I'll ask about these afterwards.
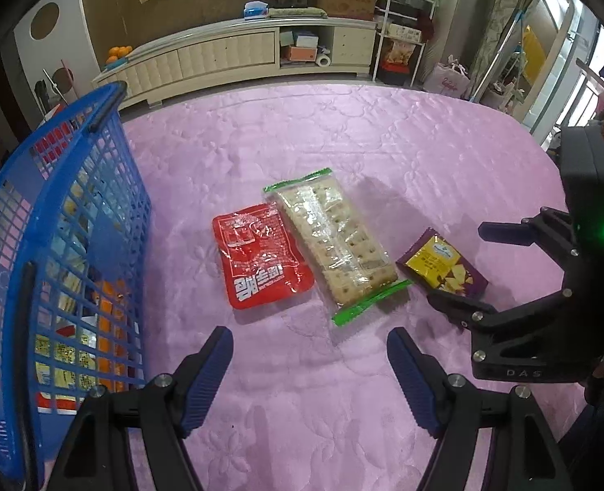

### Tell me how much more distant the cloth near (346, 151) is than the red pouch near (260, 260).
approximately 78 millimeters

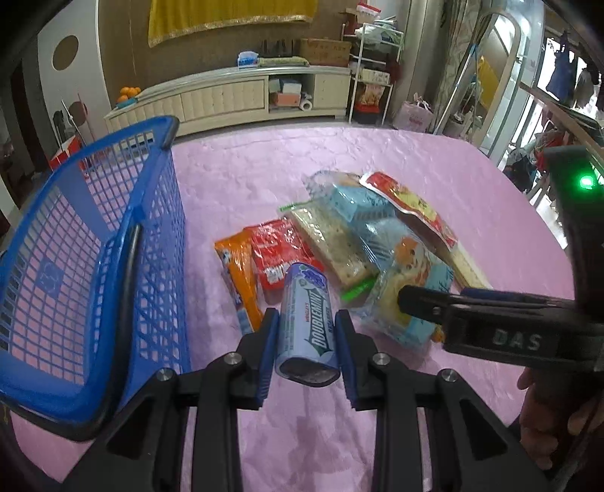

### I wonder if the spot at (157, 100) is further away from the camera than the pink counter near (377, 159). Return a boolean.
true

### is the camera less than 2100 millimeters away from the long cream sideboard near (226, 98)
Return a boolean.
true

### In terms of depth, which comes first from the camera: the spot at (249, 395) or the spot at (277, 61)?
the spot at (249, 395)

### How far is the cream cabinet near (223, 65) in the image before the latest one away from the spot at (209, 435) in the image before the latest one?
approximately 1556 millimeters

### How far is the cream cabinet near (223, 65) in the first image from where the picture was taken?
approximately 1099 millimeters

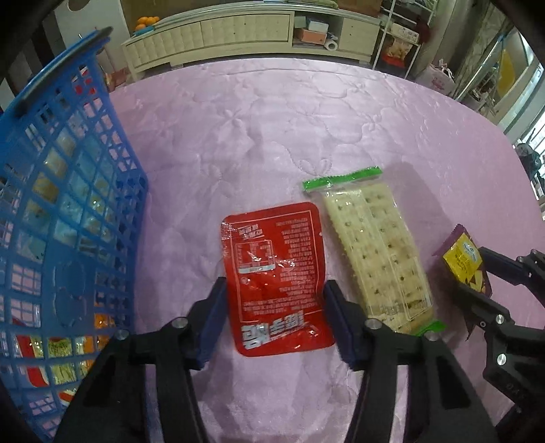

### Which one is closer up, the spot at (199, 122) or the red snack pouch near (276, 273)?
the red snack pouch near (276, 273)

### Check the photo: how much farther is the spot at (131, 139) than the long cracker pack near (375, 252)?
approximately 48 millimeters

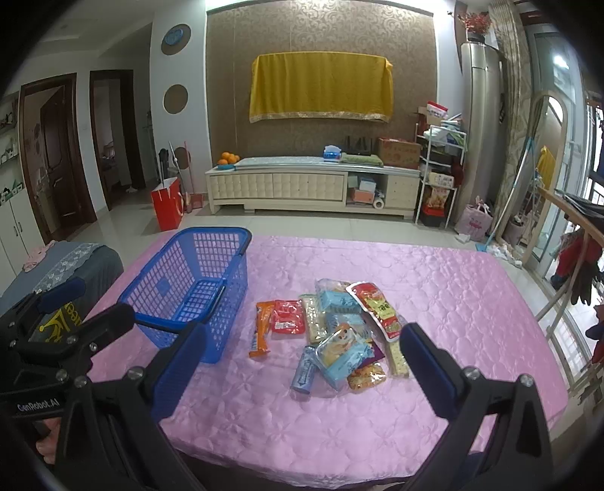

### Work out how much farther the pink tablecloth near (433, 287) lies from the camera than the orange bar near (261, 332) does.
approximately 119 millimeters

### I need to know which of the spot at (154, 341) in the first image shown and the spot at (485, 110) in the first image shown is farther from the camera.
the spot at (485, 110) in the first image shown

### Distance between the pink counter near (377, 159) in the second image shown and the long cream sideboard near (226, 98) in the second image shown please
approximately 1288 millimeters

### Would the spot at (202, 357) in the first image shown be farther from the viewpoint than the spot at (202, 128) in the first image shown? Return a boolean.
false

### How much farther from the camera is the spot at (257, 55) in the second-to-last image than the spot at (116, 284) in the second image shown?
946 millimeters

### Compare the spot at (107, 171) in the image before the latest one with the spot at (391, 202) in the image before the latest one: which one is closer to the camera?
the spot at (107, 171) in the image before the latest one

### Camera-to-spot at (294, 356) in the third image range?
approximately 103 millimeters

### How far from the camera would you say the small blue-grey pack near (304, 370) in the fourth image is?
approximately 313 millimeters

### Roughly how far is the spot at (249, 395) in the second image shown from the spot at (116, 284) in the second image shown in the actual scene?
approximately 62 millimeters

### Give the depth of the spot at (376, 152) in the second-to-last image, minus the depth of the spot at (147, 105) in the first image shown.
-1017 millimeters

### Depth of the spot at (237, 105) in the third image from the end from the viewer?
approximately 1214 millimeters

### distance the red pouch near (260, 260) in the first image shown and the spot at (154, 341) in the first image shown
approximately 98 millimeters

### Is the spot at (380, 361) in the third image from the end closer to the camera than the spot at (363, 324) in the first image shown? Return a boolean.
true

